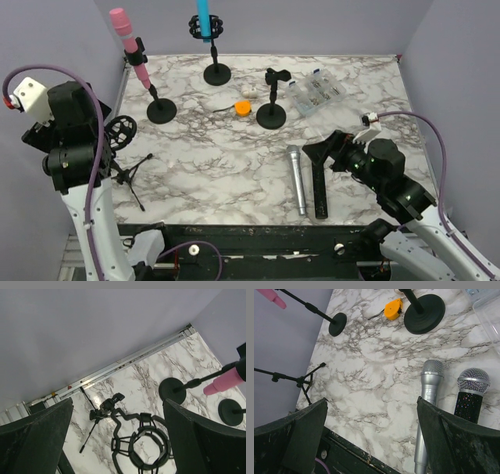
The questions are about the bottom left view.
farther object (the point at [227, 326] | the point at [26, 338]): the point at [227, 326]
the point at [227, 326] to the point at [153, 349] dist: 298 millimeters
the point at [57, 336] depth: 248 millimeters
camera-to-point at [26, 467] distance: 80 millimeters
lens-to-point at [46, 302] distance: 179 millimeters
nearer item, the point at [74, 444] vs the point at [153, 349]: the point at [74, 444]
